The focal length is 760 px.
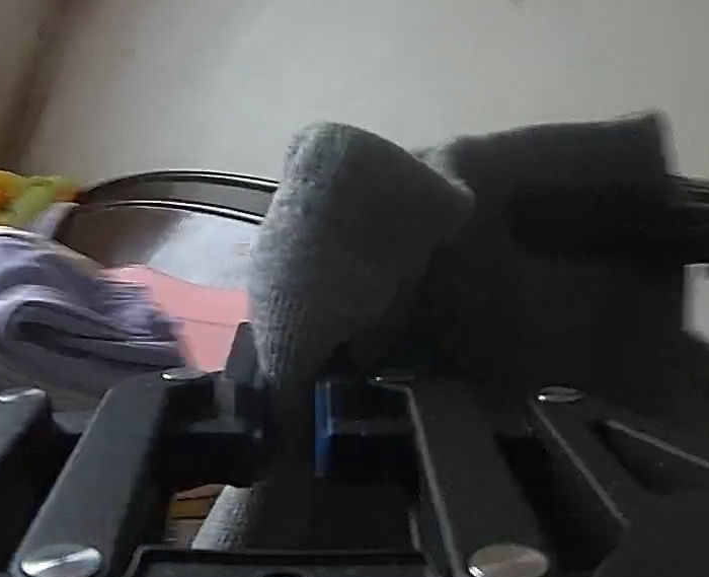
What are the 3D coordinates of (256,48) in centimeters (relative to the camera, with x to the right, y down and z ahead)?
(-19.9, -49.1, 148.8)

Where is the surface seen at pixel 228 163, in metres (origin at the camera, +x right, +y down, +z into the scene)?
(-0.248, -0.244, 1.459)

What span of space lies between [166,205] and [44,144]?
0.563 metres

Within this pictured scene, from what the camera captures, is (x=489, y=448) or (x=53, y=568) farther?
(x=489, y=448)

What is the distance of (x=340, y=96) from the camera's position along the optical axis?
1364 millimetres

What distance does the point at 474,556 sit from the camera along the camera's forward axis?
68mm

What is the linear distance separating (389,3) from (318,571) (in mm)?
1404

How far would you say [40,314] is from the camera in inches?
23.19

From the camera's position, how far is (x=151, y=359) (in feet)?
2.174

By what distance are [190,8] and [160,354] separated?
3.852ft

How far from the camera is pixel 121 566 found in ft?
0.213

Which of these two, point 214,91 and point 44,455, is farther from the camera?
point 214,91

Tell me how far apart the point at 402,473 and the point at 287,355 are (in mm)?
29

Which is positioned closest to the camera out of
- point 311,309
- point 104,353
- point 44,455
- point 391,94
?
point 44,455

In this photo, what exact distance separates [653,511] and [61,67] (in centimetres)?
198.3

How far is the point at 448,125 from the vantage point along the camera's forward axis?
1.252 metres

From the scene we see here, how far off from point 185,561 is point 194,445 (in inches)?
1.28

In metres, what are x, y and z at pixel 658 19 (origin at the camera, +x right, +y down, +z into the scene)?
(0.505, -0.416, 1.104)

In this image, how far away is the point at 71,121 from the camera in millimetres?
1729

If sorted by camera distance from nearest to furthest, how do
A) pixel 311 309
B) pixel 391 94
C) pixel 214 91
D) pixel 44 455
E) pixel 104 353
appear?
pixel 44 455
pixel 311 309
pixel 104 353
pixel 391 94
pixel 214 91

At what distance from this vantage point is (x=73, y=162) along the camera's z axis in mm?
1696

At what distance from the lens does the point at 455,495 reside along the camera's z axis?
7.8cm
